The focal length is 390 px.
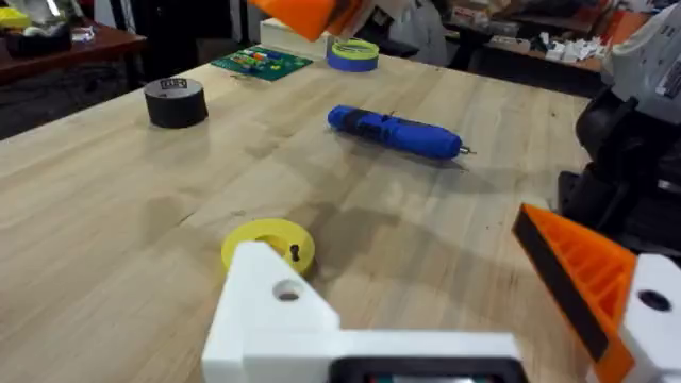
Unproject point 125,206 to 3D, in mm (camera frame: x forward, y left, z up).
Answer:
(425, 233, -12)

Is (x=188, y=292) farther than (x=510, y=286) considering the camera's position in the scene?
No

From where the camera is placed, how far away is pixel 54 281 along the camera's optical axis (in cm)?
33.7

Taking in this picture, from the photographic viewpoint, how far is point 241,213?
0.433m

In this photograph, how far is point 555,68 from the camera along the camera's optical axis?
1.664 metres

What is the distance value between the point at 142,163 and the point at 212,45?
2168 millimetres

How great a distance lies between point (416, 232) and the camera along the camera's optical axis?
431 millimetres

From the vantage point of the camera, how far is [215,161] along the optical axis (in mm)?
517

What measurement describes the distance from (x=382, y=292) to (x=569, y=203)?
0.845ft

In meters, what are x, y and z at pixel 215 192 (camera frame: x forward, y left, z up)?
(0.460, 0.145, 0.004)

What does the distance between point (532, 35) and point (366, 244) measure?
1712 mm

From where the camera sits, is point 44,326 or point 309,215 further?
point 309,215

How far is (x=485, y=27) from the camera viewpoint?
1735mm

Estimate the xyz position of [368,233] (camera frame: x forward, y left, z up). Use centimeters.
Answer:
(42.4, -3.4, -4.2)

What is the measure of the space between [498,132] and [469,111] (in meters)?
0.086

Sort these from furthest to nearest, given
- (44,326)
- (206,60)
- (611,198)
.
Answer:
(206,60) → (611,198) → (44,326)

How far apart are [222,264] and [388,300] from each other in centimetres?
15.9

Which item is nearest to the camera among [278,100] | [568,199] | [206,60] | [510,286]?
[510,286]

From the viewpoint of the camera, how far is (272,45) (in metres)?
0.940

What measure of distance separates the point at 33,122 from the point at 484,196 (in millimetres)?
2608

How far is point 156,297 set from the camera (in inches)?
13.09

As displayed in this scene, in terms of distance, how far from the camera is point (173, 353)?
0.293 m

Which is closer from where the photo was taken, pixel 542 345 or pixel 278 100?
pixel 542 345
